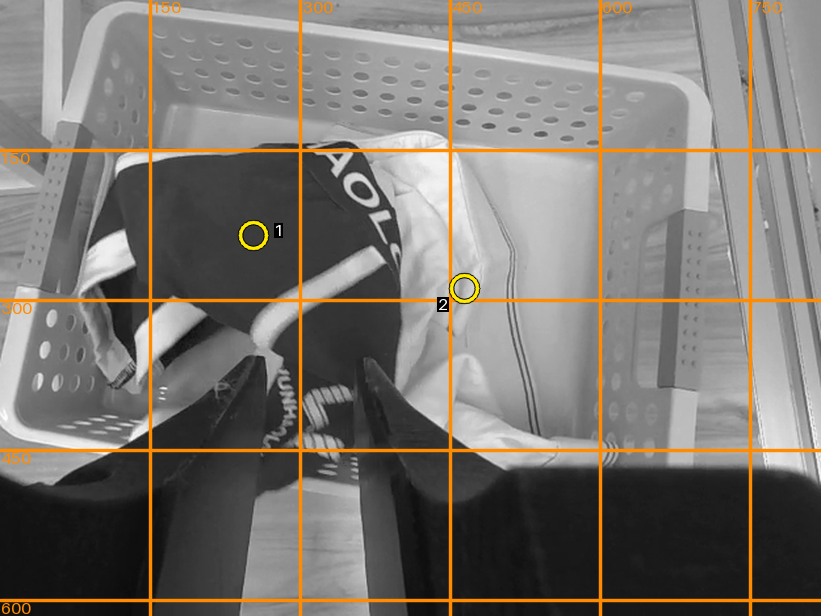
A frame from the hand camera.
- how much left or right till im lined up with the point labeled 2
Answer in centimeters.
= right 7.5
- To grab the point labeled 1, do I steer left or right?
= left
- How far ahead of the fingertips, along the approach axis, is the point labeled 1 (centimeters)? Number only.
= 9.3
